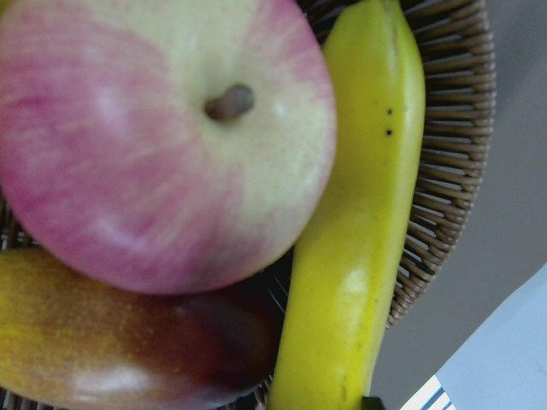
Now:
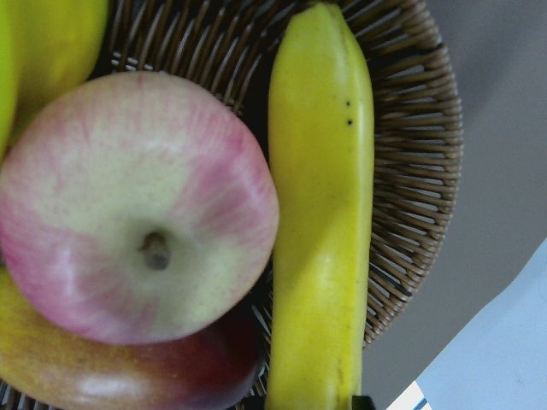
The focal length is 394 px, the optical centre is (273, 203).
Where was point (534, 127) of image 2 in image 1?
out of view
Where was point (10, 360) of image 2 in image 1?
out of view
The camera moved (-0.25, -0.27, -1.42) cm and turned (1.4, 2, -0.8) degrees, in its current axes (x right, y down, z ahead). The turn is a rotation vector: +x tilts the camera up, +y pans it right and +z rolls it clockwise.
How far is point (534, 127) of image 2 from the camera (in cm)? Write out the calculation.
Same point in image 1: out of view, so can't triangulate
Depth ≈ 20.9 cm
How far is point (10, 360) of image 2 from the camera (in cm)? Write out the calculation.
Same point in image 1: out of view, so can't triangulate
Depth ≈ 13.6 cm
